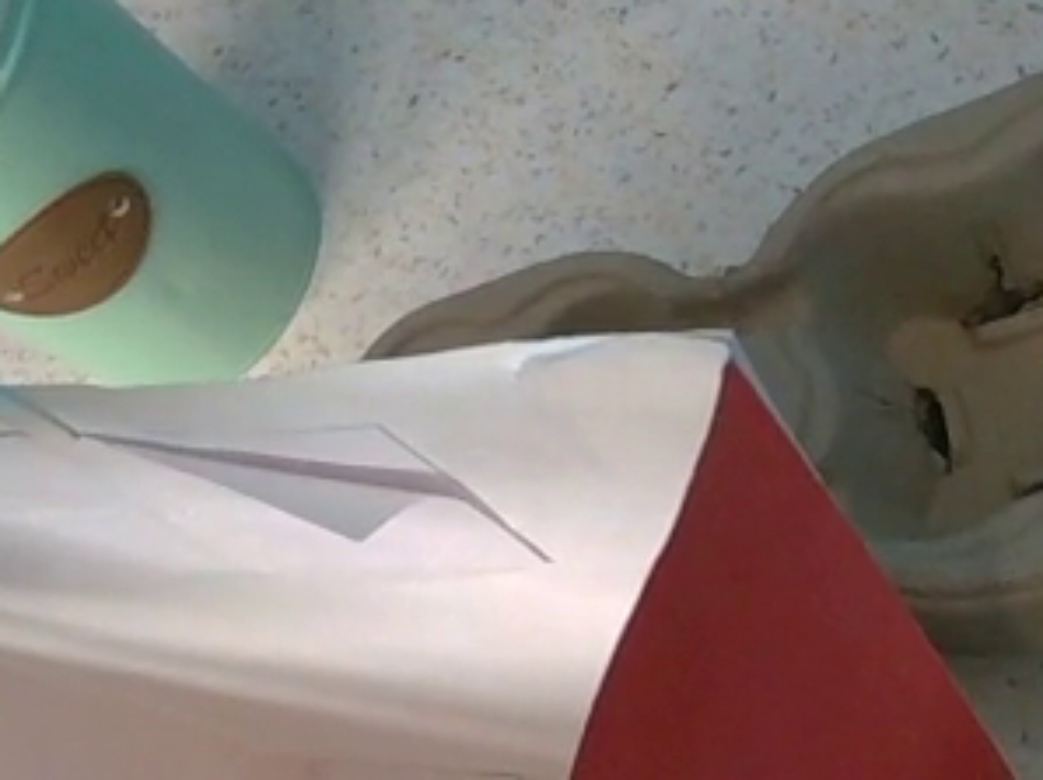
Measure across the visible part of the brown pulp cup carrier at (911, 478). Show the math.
True size ≈ 10.1 cm
Opposite edges: (804, 193), (975, 648)
Apparent size = √((975 − 804)² + (648 − 193)²) = 486 px
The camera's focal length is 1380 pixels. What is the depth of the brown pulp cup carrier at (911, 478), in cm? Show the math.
Distance from the camera = focal length × true size ÷ apparent size = 1380 × 10.1 ÷ 486 = 28.7 cm
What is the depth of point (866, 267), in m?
0.299
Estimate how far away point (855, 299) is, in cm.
30.3
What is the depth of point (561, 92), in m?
0.448
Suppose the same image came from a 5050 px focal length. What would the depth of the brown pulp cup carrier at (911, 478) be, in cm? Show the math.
Distance from the camera = focal length × true size ÷ apparent size = 5050 × 10.1 ÷ 486 = 104.9 cm
